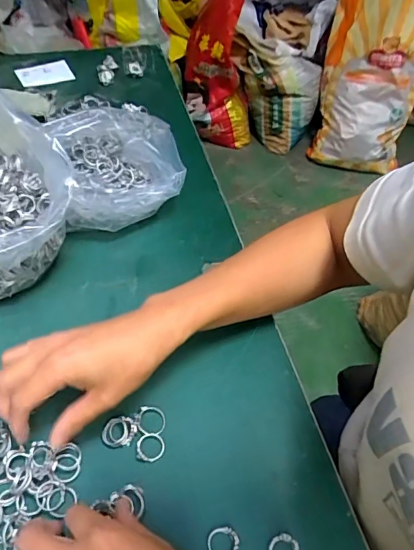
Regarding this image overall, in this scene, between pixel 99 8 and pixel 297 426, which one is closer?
pixel 297 426

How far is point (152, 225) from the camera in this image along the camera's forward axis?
1.644 ft

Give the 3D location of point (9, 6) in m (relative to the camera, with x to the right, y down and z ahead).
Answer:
(-0.587, -0.794, 1.339)

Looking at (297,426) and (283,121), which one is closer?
(297,426)

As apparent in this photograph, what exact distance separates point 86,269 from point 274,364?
21.3 cm

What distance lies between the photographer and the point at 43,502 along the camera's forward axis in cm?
30.7

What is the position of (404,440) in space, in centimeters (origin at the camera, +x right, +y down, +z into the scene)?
(11.0, 9.3, 25.0)

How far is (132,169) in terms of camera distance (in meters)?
0.516

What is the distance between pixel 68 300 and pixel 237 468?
0.223m

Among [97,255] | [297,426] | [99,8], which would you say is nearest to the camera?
[297,426]

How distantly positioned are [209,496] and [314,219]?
0.834 ft

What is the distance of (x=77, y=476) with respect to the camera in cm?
32.4

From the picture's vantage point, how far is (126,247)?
1.571ft

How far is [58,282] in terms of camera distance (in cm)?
44.1

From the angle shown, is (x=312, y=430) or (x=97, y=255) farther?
(x=97, y=255)

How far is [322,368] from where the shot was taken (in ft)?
4.353

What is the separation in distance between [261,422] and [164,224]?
243mm

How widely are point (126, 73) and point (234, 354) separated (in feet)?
1.625

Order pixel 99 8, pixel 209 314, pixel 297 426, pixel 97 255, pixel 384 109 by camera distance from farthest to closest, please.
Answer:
pixel 384 109 > pixel 99 8 > pixel 97 255 > pixel 297 426 > pixel 209 314

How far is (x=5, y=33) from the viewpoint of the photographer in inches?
54.96

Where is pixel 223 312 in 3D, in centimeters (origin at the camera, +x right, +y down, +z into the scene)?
(1.2, 3.0, 35.0)

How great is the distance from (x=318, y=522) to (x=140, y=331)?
0.199m

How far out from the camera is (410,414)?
0.248 metres
